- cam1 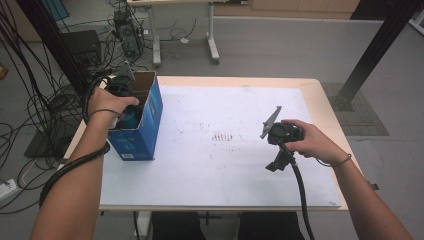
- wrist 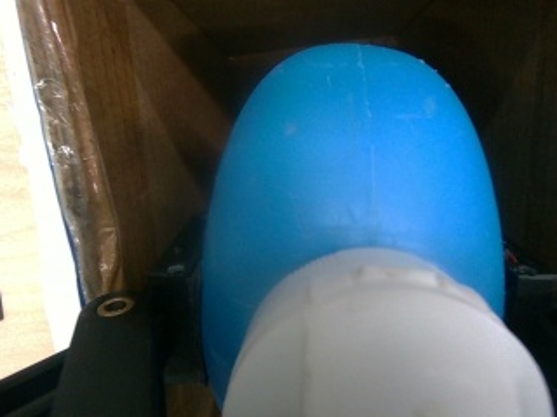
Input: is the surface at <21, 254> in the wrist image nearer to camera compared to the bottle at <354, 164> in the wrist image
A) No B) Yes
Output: A
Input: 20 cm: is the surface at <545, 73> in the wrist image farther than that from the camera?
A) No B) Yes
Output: A
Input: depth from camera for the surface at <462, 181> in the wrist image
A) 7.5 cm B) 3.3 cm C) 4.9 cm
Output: A
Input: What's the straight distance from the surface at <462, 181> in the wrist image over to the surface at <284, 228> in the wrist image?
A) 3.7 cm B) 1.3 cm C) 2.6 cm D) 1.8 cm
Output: A
